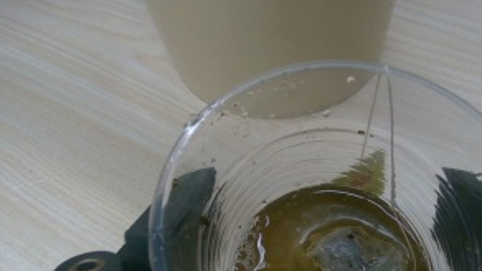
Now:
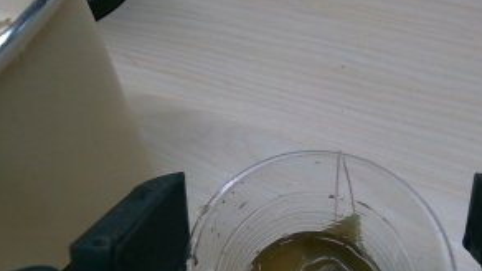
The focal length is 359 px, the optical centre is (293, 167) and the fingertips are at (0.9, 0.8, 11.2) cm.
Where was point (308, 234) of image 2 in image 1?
[325, 188]
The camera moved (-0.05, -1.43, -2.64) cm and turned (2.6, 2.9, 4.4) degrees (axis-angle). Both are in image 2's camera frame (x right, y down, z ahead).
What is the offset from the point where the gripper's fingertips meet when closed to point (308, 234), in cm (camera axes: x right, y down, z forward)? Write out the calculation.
In image 1: (325, 188)
Lens distortion: small
Corrected for the turn = (325, 188) rotated by (-2.6, -2.9, -4.4) degrees = (309, 202)
Shift in y = 202 - 234 = -32 px
Pixels from centre = 202 - 167 = 35 px
Depth = (focal length · move down - pixels from centre · move ahead) / shift = (359 · (-1.43) - 35 · (-2.64)) / (-32) = (-513.37 - (-92.4)) / (-32) = -420.97 / (-32) = 13.2 cm
Right of the camera = (x - centre x) · depth / focal length = (308 - 293) · 13.2 / 359 = 0.6 cm
Down from the camera = (y - centre y) · depth / focal length = (234 - 167) · 13.2 / 359 = 2.5 cm
From the fingertips = (right, down, depth) - fingertips = (0.6, 2.5, 13.2) - (0.9, 0.8, 11.2) = (-0.3, 1.7, 2.0) cm
Between the fingers? no
